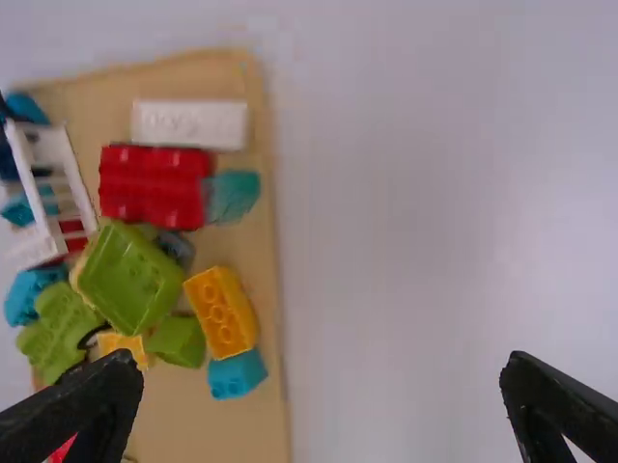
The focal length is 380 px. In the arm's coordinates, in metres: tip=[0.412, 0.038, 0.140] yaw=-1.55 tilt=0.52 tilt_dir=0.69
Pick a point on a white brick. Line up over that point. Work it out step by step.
White brick: pixel (189, 124)
Going straight down, the gripper lands at: (402, 273)
Gap right in the image ≈ -0.149 m
Gap up in the image ≈ 0.104 m
Image right, in the arm's axes = (cos(yaw), sin(yaw)) = (cos(-1.55), sin(-1.55)) = (0.021, -1.000)
Image up, in the arm's axes = (-sin(yaw), cos(yaw)) = (1.000, 0.021)
Move = gap right × image right + gap up × image up = -0.149 × (0.021, -1.000) + 0.104 × (1.000, 0.021) = (0.101, 0.151) m
Target = tip + move = (0.412, 0.038) + (0.101, 0.151) = (0.513, 0.189) m
Distance to move = √(0.101² + 0.151²) = 0.182 m
Lined up already (within 0.02 m)? 0.182 ≥ 0.02, so no
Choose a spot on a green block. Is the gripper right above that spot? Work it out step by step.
Green block: pixel (127, 276)
Going straight down, the gripper lands at: (402, 273)
Gap right in the image ≈ -0.199 m
Gap up in the image ≈ -0.007 m
Image right, in the arm's axes = (cos(yaw), sin(yaw)) = (cos(-1.55), sin(-1.55)) = (0.021, -1.000)
Image up, in the arm's axes = (-sin(yaw), cos(yaw)) = (1.000, 0.021)
Move = gap right × image right + gap up × image up = -0.199 × (0.021, -1.000) + (-0.007) × (1.000, 0.021) = (-0.011, 0.199) m
Target = tip + move = (0.412, 0.038) + (-0.011, 0.199) = (0.401, 0.237) m
Distance to move = √((-0.011)² + 0.199²) = 0.199 m
Lined up (within 0.02 m)? 0.199 ≥ 0.02, so no
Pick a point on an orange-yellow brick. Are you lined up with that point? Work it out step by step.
Orange-yellow brick: pixel (222, 312)
Going straight down, the gripper lands at: (402, 273)
Gap right in the image ≈ -0.124 m
Gap up in the image ≈ -0.030 m
Image right, in the arm's axes = (cos(yaw), sin(yaw)) = (cos(-1.55), sin(-1.55)) = (0.021, -1.000)
Image up, in the arm's axes = (-sin(yaw), cos(yaw)) = (1.000, 0.021)
Move = gap right × image right + gap up × image up = -0.124 × (0.021, -1.000) + (-0.030) × (1.000, 0.021) = (-0.033, 0.123) m
Target = tip + move = (0.412, 0.038) + (-0.033, 0.123) = (0.379, 0.161) m
Distance to move = √((-0.033)² + 0.123²) = 0.127 m
Lined up (within 0.02 m)? 0.127 ≥ 0.02, so no
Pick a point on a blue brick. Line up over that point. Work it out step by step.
Blue brick: pixel (237, 375)
Going straight down, the gripper lands at: (402, 273)
Gap right in the image ≈ -0.111 m
Gap up in the image ≈ -0.075 m
Image right, in the arm's axes = (cos(yaw), sin(yaw)) = (cos(-1.55), sin(-1.55)) = (0.021, -1.000)
Image up, in the arm's axes = (-sin(yaw), cos(yaw)) = (1.000, 0.021)
Move = gap right × image right + gap up × image up = -0.111 × (0.021, -1.000) + (-0.075) × (1.000, 0.021) = (-0.077, 0.109) m
Target = tip + move = (0.412, 0.038) + (-0.077, 0.109) = (0.335, 0.147) m
Distance to move = √((-0.077)² + 0.109²) = 0.133 m
Lined up already (within 0.02 m)? 0.133 ≥ 0.02, so no
